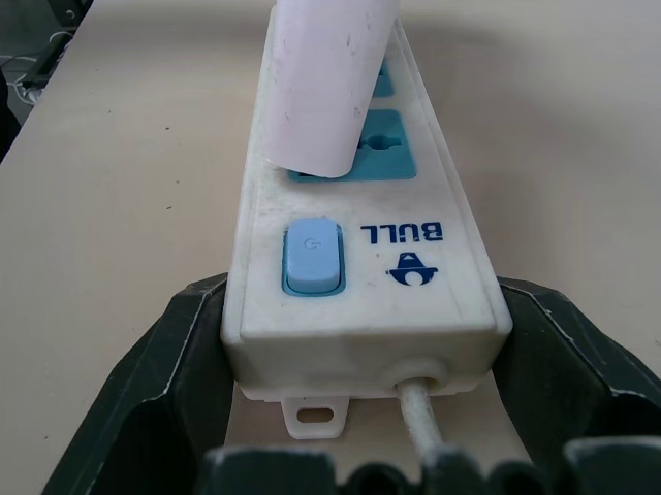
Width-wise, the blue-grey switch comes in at 0.011 m.
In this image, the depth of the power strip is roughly 0.079 m.
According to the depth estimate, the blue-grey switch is 0.083 m from the camera.
